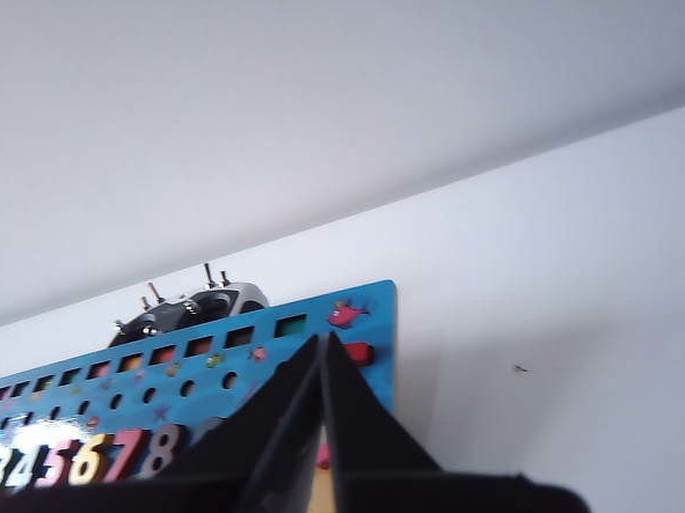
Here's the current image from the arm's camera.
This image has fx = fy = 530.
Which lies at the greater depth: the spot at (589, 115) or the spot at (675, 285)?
The spot at (589, 115) is further.
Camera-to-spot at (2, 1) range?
It's roughly 50.2 centimeters from the lens.
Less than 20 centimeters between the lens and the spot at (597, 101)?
Nope.
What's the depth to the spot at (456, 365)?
36.3 centimeters from the camera.
